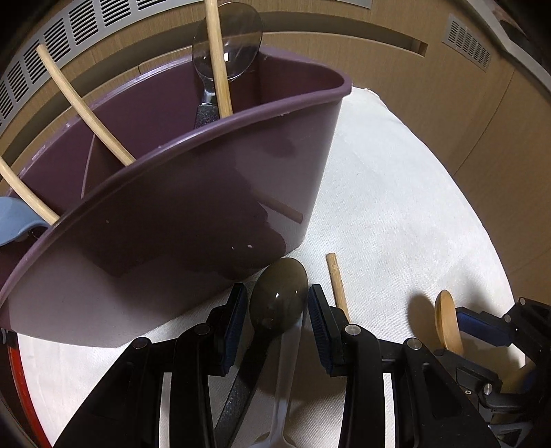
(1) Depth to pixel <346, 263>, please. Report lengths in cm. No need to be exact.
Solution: 13 cm
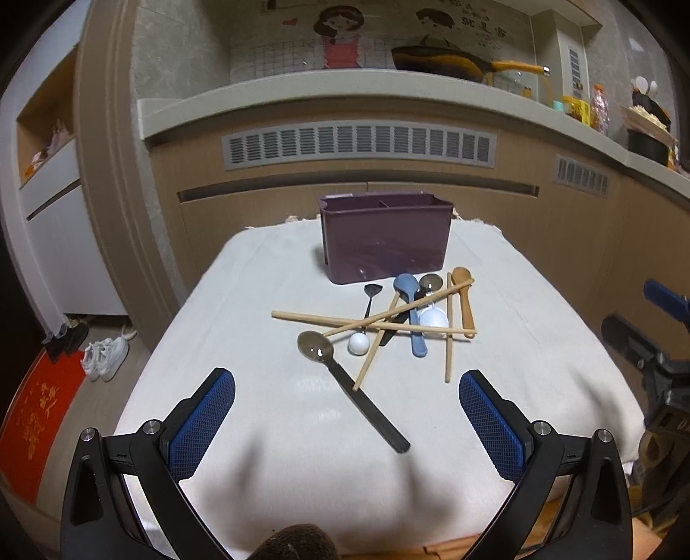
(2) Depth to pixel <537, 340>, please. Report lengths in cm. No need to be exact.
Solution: 26 cm
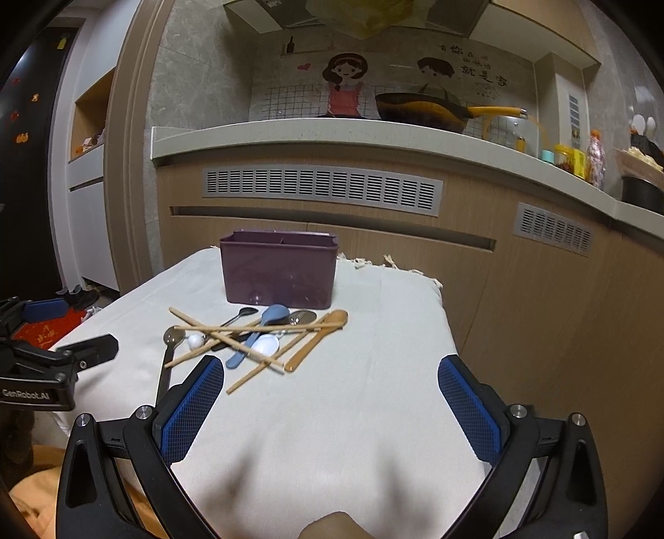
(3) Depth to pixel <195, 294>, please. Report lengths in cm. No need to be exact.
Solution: 41 cm
